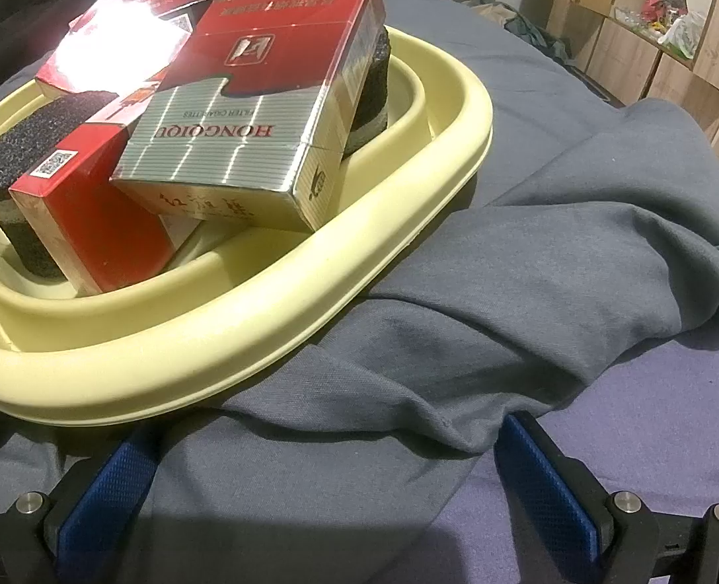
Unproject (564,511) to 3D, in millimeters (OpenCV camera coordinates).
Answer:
(48, 50, 76)

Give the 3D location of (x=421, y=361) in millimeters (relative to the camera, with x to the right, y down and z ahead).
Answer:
(16, 17, 101)

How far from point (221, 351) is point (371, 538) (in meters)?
0.060

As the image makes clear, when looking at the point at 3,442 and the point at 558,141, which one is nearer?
the point at 3,442

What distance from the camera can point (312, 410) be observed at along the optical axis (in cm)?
9.3

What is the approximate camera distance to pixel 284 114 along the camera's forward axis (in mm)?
86

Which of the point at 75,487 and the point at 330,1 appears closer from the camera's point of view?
the point at 75,487

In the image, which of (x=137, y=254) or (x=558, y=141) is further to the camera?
(x=558, y=141)

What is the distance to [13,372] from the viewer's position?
0.065 meters

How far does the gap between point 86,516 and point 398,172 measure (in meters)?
0.109

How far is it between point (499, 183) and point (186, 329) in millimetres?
152

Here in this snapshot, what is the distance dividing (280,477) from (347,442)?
0.020 meters

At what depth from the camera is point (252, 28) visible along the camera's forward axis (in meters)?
0.098

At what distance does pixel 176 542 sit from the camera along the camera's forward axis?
0.080 m

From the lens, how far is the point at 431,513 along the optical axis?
96mm

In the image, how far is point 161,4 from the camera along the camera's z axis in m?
0.145

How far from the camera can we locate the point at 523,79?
249mm
